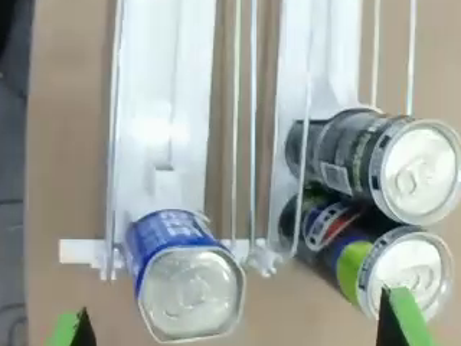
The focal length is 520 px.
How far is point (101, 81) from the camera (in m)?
0.350
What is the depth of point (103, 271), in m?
0.359
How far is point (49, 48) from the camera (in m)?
0.339
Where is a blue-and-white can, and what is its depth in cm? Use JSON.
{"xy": [185, 280], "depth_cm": 23.3}
